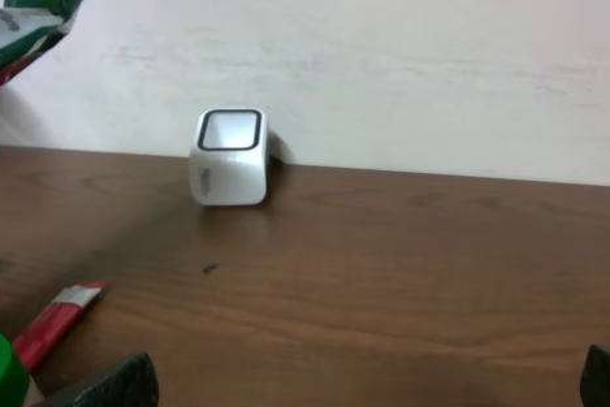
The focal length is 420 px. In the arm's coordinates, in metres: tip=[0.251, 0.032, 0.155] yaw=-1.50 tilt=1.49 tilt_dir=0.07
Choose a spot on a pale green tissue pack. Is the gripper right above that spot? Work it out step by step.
Pale green tissue pack: at (3, 38)
Spot straight below the gripper: below the picture
Offset right in the picture ≈ -0.202 m
Offset up in the picture ≈ 0.193 m
Picture right, in the arm's axes = (cos(yaw), sin(yaw)) = (cos(-1.50), sin(-1.50)) = (0.071, -0.997)
Picture up, in the arm's axes = (-sin(yaw), cos(yaw)) = (0.997, 0.071)
Move = offset right × picture right + offset up × picture up = -0.202 × (0.071, -0.997) + 0.193 × (0.997, 0.071) = (0.178, 0.215) m
Goal = tip + move = (0.251, 0.032) + (0.178, 0.215) = (0.429, 0.247) m
Length of the move = √(0.178² + 0.215²) = 0.279 m
Lined up (within 0.02 m)? 0.279 ≥ 0.02, so no
